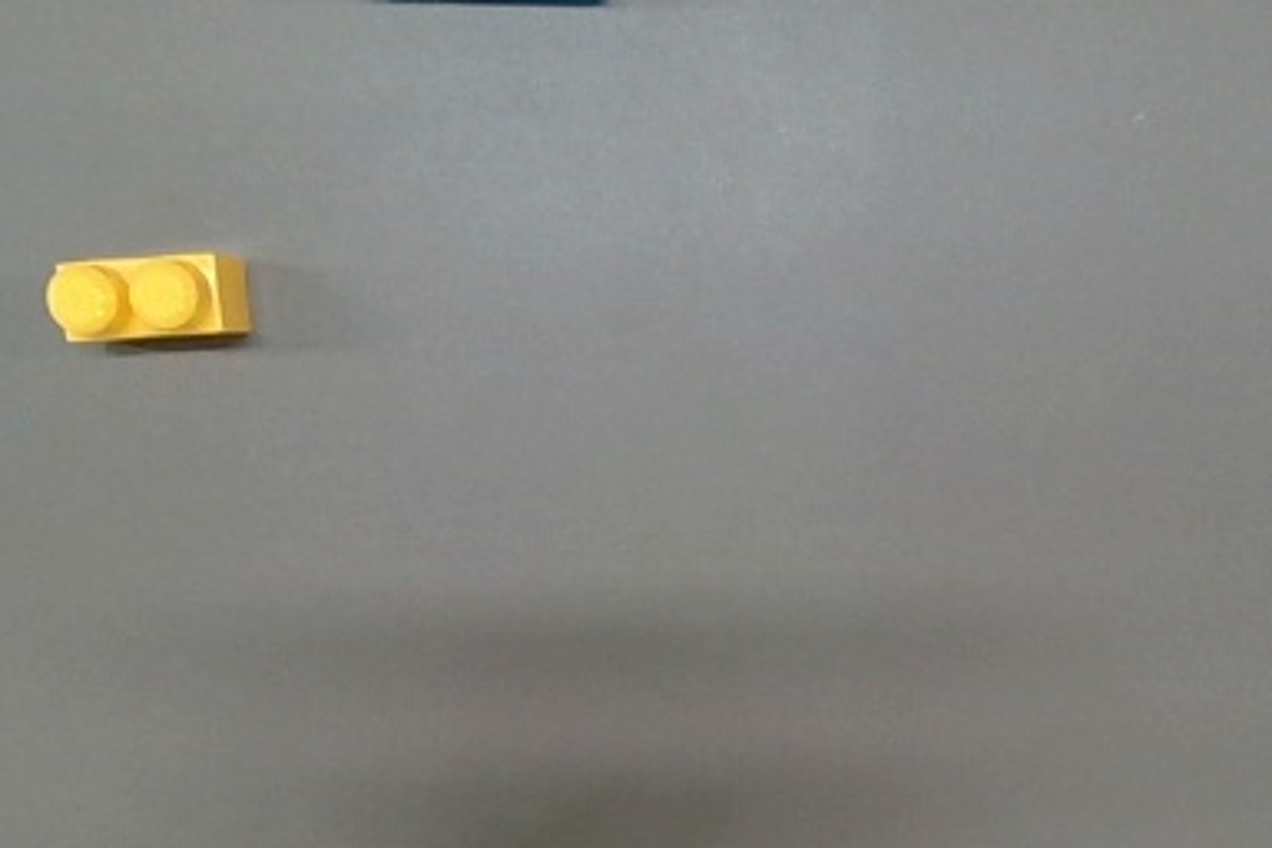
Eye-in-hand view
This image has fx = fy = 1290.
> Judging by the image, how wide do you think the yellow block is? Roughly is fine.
~0.03 meters.
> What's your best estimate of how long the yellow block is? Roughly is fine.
~0.07 meters.
